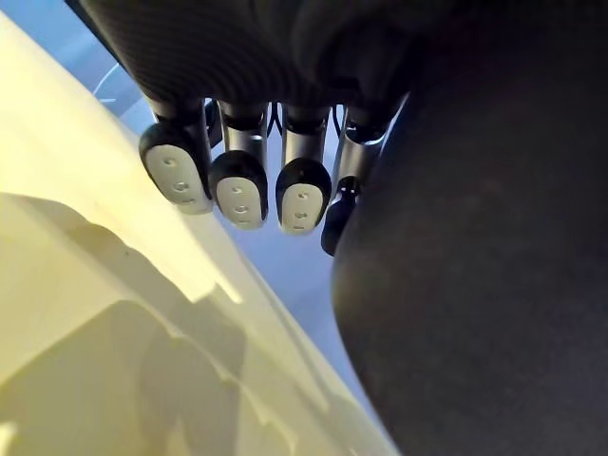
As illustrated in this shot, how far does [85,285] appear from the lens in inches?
5.04

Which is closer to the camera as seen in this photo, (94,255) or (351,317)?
(351,317)

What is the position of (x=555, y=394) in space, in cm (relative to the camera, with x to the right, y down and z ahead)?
(3.8, 2.5, 4.5)

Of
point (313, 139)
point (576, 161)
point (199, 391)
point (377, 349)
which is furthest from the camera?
point (199, 391)

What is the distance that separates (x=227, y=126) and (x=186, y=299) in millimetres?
98

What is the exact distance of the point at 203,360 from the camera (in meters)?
0.18

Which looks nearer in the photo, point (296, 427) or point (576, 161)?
point (576, 161)

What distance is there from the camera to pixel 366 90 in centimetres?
7.0

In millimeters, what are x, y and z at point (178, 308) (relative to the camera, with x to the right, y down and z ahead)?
(-69, 37, 149)

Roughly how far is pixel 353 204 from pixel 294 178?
23 mm

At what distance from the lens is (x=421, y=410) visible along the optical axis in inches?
2.54

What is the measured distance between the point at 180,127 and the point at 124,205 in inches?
3.95

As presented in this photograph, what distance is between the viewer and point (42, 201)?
0.455 ft

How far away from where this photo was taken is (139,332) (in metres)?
0.17

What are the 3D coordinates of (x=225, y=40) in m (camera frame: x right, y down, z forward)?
(-0.019, -0.044, 0.064)

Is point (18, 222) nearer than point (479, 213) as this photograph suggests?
No

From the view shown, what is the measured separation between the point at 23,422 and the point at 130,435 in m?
0.03

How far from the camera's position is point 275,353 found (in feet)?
0.56

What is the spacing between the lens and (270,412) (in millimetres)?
155

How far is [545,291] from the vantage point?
46 mm

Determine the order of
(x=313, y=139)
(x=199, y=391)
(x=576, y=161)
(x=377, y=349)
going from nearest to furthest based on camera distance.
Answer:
(x=576, y=161), (x=377, y=349), (x=313, y=139), (x=199, y=391)

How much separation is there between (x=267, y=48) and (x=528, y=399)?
87mm

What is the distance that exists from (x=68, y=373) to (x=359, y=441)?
0.16 metres
